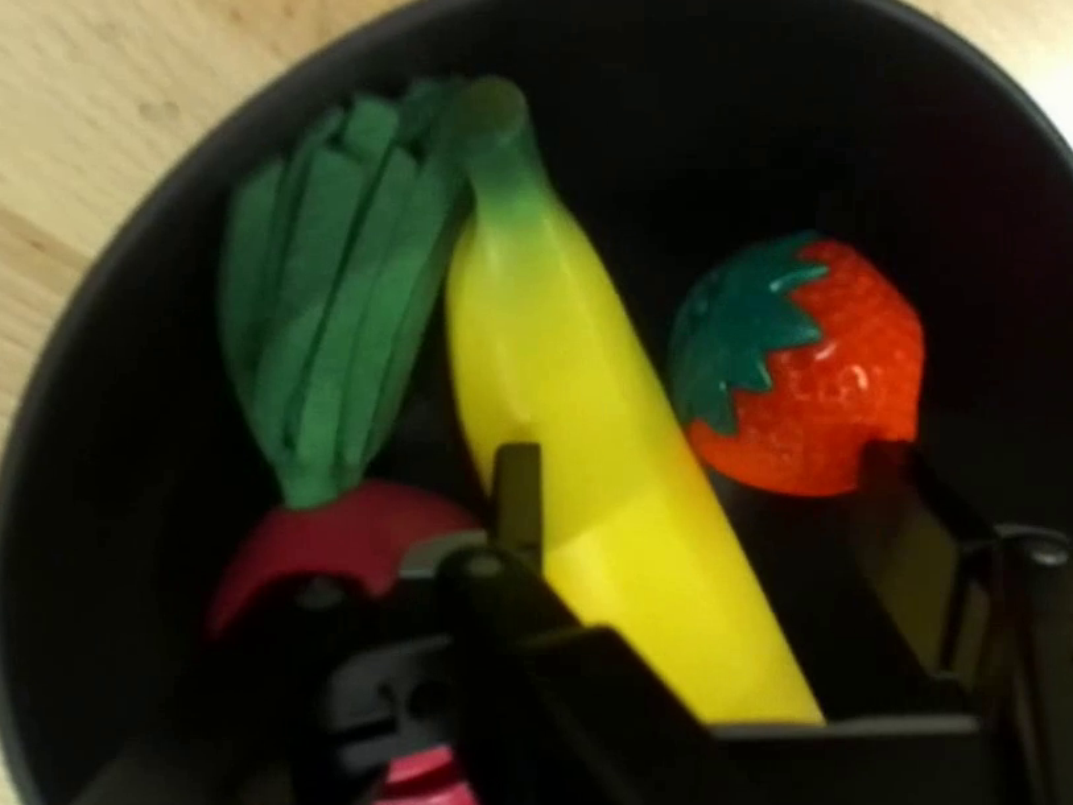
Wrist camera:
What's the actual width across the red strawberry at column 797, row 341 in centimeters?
4.1 cm
